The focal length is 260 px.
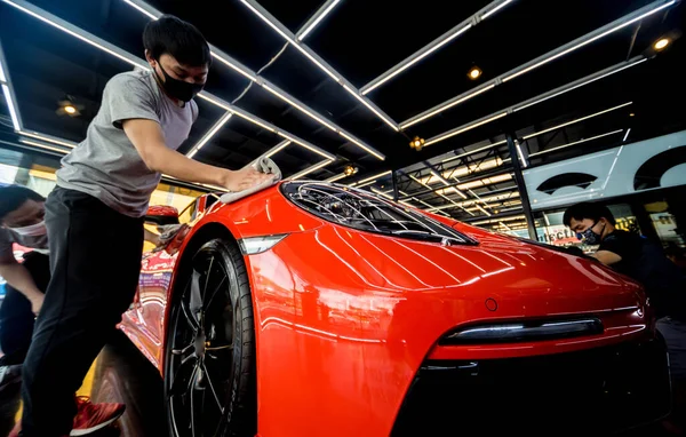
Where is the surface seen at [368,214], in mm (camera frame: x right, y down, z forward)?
(100, -16, 1005)

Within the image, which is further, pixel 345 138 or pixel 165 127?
pixel 345 138

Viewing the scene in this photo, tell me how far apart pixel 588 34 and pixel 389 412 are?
5.77m

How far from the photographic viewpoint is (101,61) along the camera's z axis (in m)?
4.21

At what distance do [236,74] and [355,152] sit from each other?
4030 mm

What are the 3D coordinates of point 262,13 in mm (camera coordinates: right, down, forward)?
(-1033, -2629, 3305)

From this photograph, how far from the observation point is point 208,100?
4660mm

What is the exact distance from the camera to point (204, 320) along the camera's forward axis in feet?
3.45

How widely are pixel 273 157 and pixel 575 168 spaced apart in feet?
23.5

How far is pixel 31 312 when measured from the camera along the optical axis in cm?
200

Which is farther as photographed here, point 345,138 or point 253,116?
point 345,138

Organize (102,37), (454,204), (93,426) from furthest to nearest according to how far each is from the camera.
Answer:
(454,204)
(102,37)
(93,426)

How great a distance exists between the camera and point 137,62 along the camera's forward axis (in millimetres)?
3881

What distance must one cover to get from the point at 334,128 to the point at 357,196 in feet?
16.5

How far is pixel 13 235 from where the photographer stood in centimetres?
168

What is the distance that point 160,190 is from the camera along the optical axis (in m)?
7.37

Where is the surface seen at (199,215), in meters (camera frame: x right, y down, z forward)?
(-0.75, -0.01, 1.34)

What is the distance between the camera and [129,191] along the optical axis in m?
1.10

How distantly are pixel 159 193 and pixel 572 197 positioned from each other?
9996 millimetres

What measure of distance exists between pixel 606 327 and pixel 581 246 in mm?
5726

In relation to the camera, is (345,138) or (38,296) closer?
(38,296)

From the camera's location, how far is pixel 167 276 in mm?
1291

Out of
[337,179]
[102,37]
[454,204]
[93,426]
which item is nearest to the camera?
[93,426]
